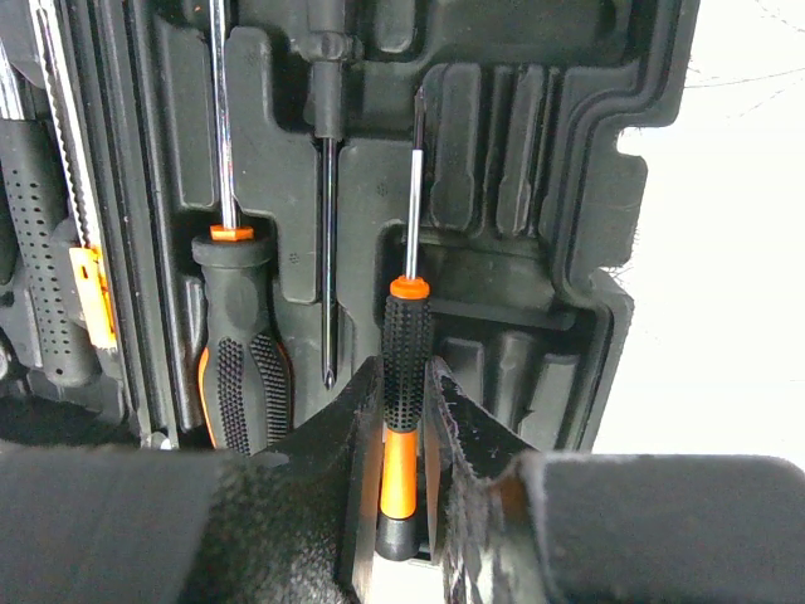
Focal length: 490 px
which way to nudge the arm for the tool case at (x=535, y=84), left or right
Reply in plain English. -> With respect to the fingers, the tool case at (x=535, y=84) is located on the right.
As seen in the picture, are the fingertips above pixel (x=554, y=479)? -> Yes.
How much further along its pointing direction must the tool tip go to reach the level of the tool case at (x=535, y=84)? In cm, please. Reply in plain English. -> Along where the gripper points, the separation between its tips and the tool case at (x=535, y=84) is 4 centimetres.
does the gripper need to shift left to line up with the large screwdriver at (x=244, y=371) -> yes
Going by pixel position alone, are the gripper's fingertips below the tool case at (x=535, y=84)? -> Yes.
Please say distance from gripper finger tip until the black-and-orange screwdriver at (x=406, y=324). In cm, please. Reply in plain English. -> From the end effector fingertips to the black-and-orange screwdriver at (x=406, y=324) it is 2 centimetres.
